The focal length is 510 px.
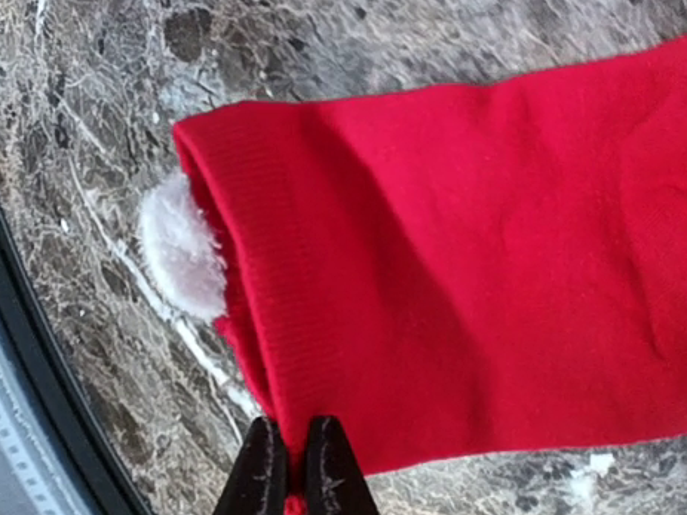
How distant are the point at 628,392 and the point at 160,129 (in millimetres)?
137

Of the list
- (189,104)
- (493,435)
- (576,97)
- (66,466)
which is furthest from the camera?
(66,466)

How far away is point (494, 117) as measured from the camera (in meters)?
0.094

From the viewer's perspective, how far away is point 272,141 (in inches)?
3.58

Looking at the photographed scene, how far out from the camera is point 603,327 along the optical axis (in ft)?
0.309

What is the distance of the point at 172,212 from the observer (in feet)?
0.284

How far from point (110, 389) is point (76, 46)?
12.7cm

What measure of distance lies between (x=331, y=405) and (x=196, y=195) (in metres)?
0.045

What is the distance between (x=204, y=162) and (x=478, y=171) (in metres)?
0.052

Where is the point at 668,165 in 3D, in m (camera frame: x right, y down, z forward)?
(0.062, -0.017, 0.083)

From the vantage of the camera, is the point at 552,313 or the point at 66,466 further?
the point at 66,466

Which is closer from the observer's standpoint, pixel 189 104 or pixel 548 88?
pixel 548 88

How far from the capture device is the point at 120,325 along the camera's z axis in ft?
0.539

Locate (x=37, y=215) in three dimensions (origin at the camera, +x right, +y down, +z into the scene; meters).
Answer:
(-0.119, -0.016, 0.173)

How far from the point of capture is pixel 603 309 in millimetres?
94

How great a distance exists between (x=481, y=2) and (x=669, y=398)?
9.1 cm

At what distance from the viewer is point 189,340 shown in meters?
0.151

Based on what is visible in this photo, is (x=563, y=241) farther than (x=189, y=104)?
No

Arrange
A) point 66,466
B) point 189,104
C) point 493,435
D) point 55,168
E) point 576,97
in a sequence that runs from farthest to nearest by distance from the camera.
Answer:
point 66,466 > point 55,168 > point 189,104 > point 493,435 > point 576,97

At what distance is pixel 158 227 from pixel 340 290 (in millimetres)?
35

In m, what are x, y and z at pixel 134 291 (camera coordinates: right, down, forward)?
(-0.069, 0.012, 0.157)

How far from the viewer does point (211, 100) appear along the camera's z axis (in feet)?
0.415

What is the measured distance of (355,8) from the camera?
10.5cm
